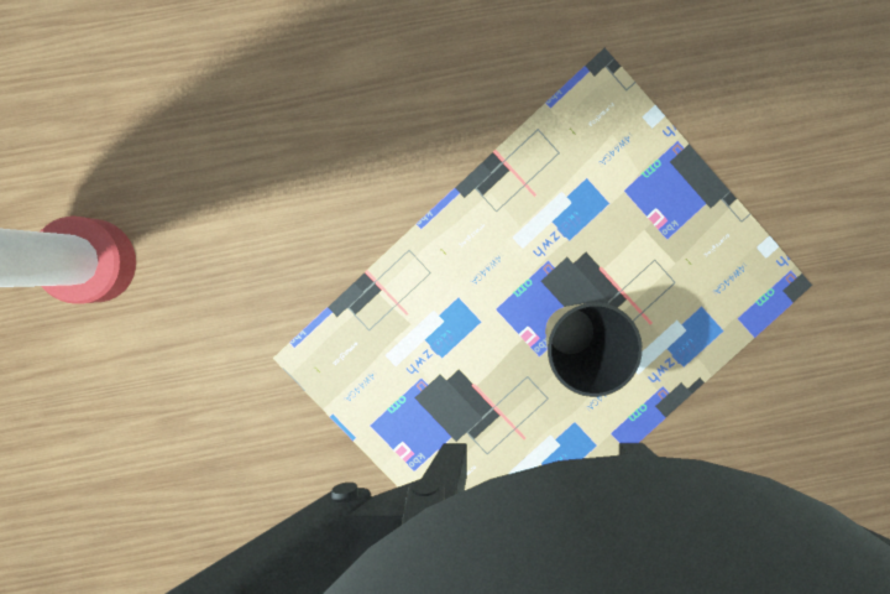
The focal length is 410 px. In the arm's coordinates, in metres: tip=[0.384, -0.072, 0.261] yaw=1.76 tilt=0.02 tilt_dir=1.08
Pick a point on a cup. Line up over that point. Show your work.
Cup: at (592, 348)
Spot straight below the gripper: (507, 318)
Error right in the picture ~ 0.090 m
Error up in the picture ~ -0.030 m
Picture right, in the arm's axes = (cos(yaw), sin(yaw)) = (cos(1.76), sin(1.76)) = (-0.188, 0.982)
Picture up, in the arm's axes = (-sin(yaw), cos(yaw)) = (-0.982, -0.188)
Move = error right * picture right + error up * picture up = 0.090 * (-0.188, 0.982) + (-0.030) * (-0.982, -0.188) = (0.013, 0.094) m
New position = tip + move = (0.384, -0.072) + (0.013, 0.094) = (0.397, 0.022) m
Distance to move = sqrt(0.013**2 + 0.094**2) = 0.095 m
Already lined up (within 0.02 m)? 0.095 >= 0.02, so no
